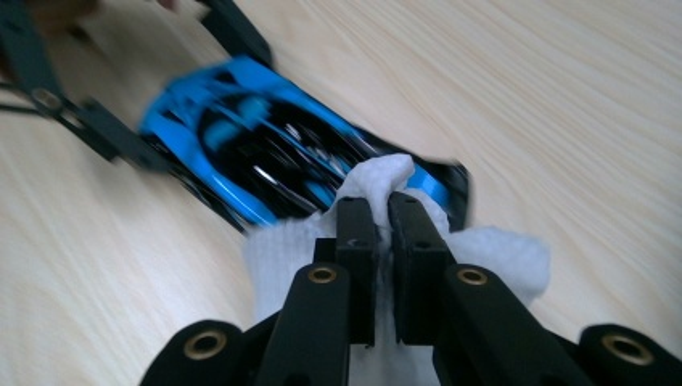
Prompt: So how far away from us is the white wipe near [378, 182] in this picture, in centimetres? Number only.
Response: 9.6

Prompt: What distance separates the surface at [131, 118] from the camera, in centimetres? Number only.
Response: 17.5

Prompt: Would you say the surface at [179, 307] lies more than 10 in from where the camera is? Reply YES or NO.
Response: NO

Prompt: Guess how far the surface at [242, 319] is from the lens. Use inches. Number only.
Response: 5.2

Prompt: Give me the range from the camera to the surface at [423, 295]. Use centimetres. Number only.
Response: 7.3

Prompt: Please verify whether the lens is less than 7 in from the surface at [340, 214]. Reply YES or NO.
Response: YES

